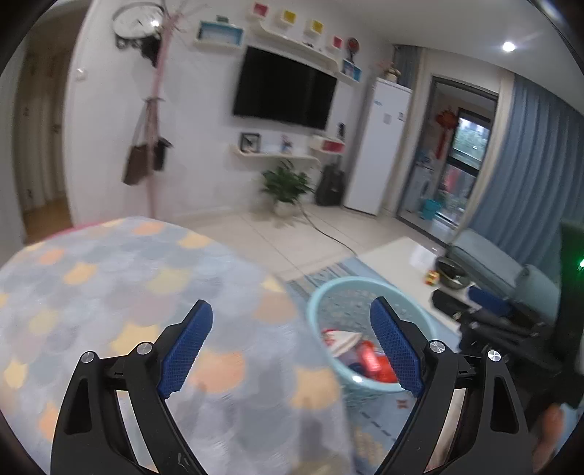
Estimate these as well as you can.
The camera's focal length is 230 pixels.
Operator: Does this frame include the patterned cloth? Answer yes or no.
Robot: Yes
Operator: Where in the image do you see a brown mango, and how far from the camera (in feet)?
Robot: The camera can't see the brown mango from here.
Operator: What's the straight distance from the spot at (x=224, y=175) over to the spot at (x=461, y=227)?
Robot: I get 8.9 feet.
